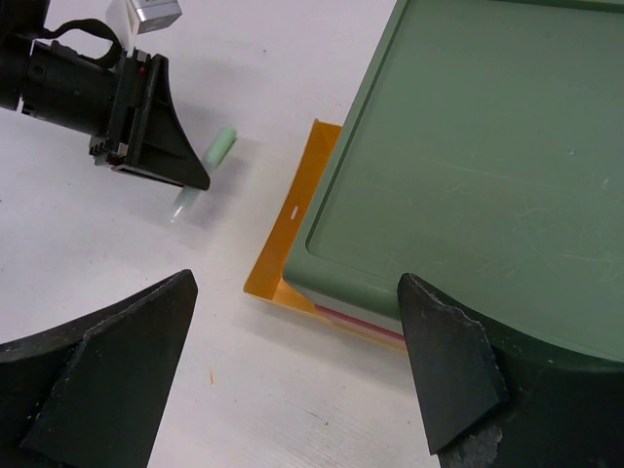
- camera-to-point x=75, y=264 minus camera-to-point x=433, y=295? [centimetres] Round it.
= 33
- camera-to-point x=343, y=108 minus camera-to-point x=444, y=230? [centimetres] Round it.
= 29
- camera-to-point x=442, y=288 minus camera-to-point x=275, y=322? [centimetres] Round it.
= -23
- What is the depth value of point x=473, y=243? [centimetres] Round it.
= 16
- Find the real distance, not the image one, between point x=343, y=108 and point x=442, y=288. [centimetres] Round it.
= 34
